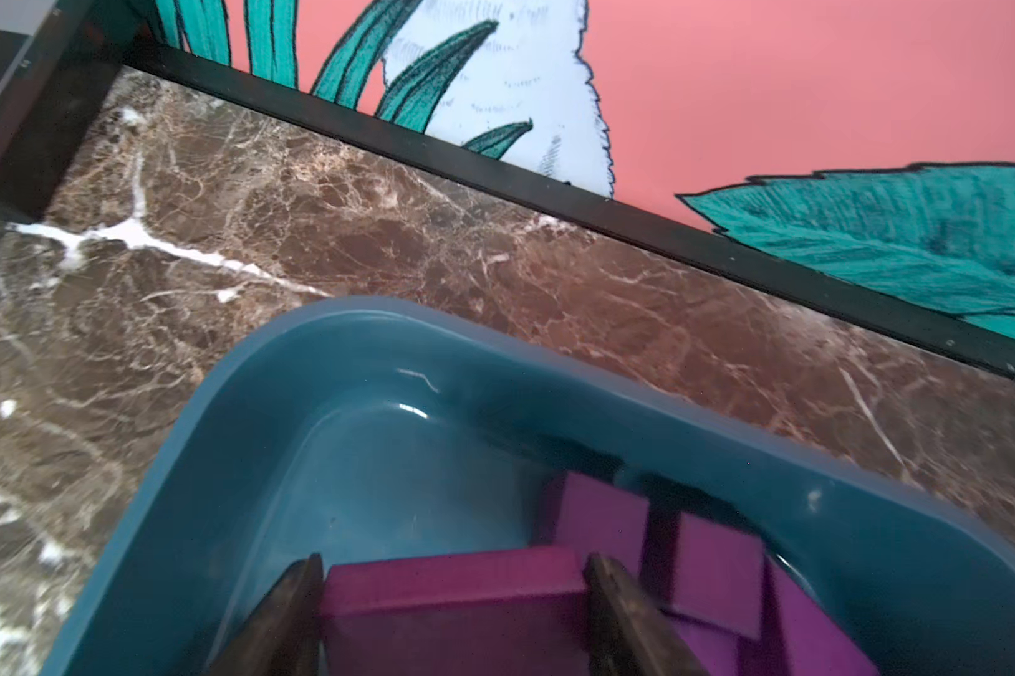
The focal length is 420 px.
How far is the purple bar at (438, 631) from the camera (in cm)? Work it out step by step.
Physical size ~ 5.4 cm
Edges: (324, 642), (586, 618)
Size in pixels = sqrt((586 - 324)**2 + (642 - 618)**2) = 263 px
Distance from the camera = focal length * physical size / size in pixels = 420 * 5.4 / 263 = 8.6 cm
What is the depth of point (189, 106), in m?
0.225
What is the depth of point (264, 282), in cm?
19.8
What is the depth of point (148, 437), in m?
0.174
